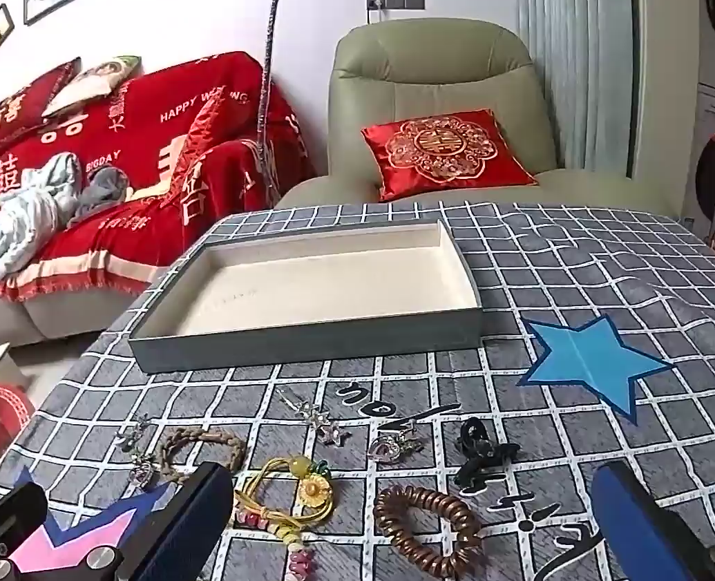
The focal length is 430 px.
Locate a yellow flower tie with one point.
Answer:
(290,492)

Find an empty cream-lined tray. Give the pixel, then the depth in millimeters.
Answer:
(311,344), 318 millimeters

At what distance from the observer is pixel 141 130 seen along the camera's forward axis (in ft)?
5.155

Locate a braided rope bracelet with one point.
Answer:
(202, 443)

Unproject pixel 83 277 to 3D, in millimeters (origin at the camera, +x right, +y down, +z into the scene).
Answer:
(-864, -69, 1140)

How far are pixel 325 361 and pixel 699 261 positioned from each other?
0.490 m

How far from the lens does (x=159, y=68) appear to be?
5.581ft

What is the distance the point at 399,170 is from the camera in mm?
1108

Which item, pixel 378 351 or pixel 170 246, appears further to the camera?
pixel 170 246

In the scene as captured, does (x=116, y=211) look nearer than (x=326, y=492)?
No

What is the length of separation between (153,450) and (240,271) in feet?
0.882

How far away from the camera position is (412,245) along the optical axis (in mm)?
499

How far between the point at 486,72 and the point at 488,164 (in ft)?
1.724

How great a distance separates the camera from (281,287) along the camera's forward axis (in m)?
0.441

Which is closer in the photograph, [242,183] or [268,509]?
[268,509]

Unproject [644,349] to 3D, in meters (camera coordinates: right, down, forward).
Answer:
(0.235, 0.043, 0.290)

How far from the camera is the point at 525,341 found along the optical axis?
320 mm

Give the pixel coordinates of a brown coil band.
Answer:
(428,529)

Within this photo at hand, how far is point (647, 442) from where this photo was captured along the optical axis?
0.685ft

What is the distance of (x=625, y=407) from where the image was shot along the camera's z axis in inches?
9.39

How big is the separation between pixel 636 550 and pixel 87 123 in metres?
2.146
